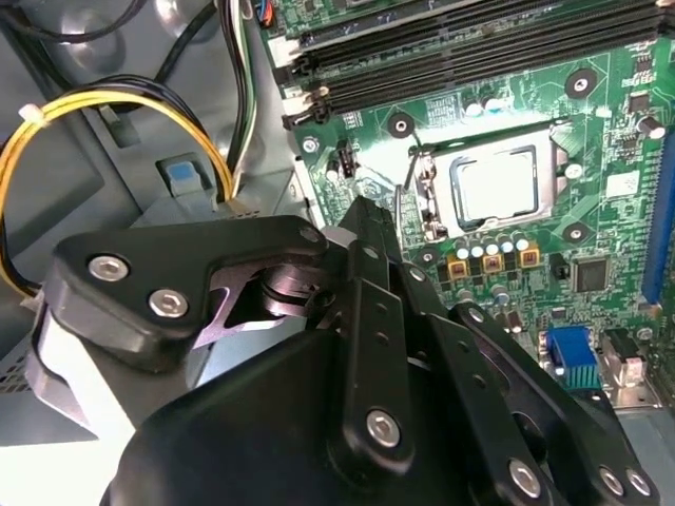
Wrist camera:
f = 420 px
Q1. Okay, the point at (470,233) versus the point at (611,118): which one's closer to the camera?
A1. the point at (611,118)

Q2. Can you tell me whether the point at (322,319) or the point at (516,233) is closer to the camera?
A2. the point at (322,319)

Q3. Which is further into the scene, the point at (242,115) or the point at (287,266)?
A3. the point at (242,115)

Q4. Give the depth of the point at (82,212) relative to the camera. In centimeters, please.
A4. 21.1 centimetres

